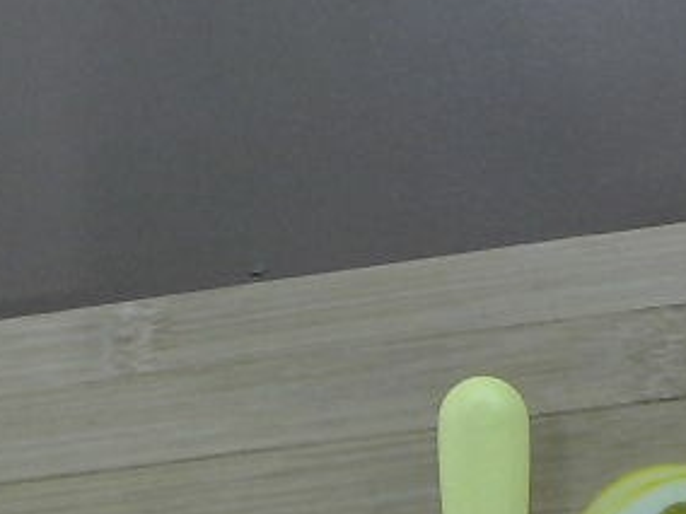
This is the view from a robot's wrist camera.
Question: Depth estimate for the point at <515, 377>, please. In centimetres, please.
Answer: 27.9 cm

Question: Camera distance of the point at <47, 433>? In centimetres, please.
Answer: 30.3 cm

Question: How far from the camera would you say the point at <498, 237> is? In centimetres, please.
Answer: 30.1 cm

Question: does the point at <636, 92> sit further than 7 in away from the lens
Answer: yes

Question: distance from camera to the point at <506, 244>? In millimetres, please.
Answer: 301 mm

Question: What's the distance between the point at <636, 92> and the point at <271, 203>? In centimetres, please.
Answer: 10.6 cm

